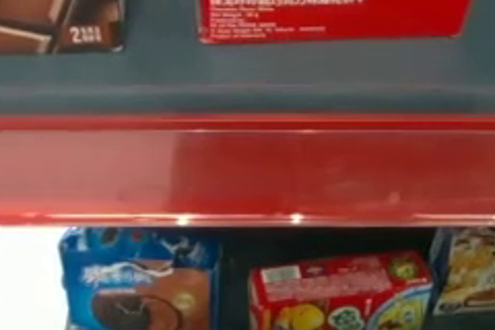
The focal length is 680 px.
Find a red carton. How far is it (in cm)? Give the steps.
Pixel: (339, 304)
Opposite edges: (250, 314), (430, 297)
Span in the image = √((430 - 250)² + (314 - 297)²) = 181 px
Real span ≈ 15.1 cm
Distance = focal length × real span / span in the image = 680 × 15.1 / 181 = 56.7 cm
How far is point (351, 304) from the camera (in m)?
0.557
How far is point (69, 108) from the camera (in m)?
0.232
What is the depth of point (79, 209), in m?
0.242
